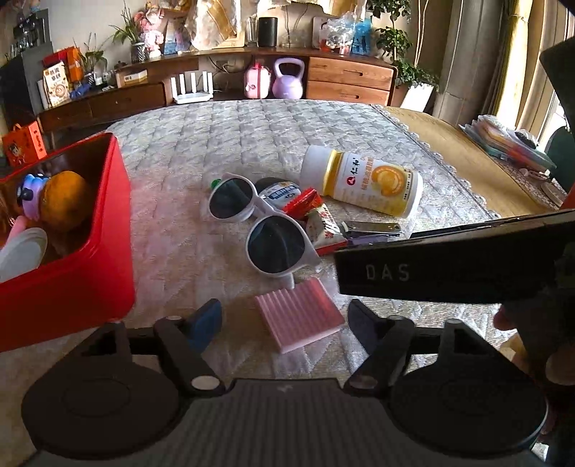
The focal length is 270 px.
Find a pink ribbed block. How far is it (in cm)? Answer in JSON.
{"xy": [302, 315], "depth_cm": 15.6}
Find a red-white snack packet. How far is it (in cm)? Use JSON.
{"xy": [326, 237], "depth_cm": 20.0}
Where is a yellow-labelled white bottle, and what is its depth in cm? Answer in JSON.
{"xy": [354, 179], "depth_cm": 21.5}
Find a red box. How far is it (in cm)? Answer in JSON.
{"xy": [81, 291], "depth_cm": 11.9}
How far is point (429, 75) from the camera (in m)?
1.264
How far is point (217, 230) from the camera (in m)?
0.214
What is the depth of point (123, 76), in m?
1.214
